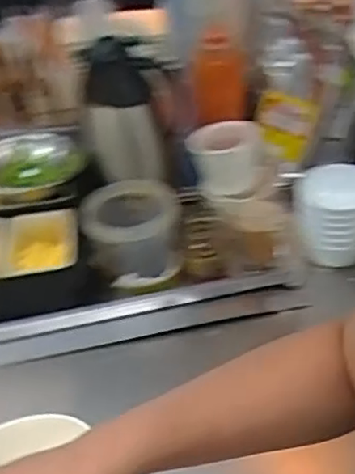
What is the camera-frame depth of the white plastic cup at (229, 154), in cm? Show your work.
Opposite edges: (186, 146), (263, 146)
True size parallel to the image plane ≈ 11.4 cm
Size in the image = 263 - 186 = 77 px
Focal length ≈ 600 px
Depth = focal length × true size / size in the image = 600 × 11.4 / 77 = 88.8 cm
